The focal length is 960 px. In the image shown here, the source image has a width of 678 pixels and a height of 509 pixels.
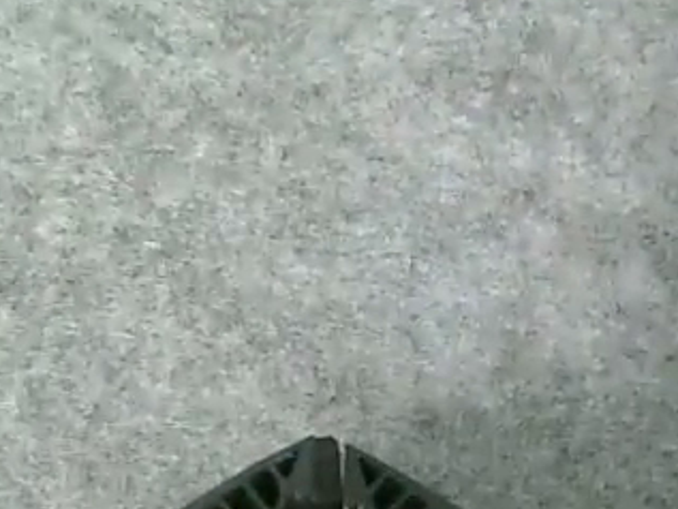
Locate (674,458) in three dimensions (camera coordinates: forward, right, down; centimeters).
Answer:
(15.7, 5.6, 3.4)

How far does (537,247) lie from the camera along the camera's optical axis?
6.73 inches

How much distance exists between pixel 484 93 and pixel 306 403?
68 millimetres

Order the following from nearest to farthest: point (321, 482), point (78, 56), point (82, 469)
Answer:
point (321, 482)
point (82, 469)
point (78, 56)

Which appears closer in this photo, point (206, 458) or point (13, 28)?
point (206, 458)

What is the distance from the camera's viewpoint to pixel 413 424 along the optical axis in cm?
16.0

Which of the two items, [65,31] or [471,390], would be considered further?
[65,31]

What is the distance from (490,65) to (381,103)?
0.074 feet

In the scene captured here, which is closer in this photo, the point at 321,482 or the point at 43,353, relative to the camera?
the point at 321,482

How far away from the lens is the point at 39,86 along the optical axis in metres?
0.184

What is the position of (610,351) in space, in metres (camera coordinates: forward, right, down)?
(0.164, 0.047, 0.017)

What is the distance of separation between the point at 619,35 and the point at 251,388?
0.098 m

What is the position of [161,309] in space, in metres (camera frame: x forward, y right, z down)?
(0.168, -0.030, 0.009)

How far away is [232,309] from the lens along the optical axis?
16.8 centimetres

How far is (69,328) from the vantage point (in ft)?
0.549

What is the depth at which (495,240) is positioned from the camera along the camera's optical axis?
0.172 m

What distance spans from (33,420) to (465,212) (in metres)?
0.082

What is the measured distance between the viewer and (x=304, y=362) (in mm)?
164

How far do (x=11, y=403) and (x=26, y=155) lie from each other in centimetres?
4.5

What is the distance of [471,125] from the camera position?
180 mm

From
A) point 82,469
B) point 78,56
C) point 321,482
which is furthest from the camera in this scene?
point 78,56

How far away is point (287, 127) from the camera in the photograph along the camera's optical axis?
0.181 meters
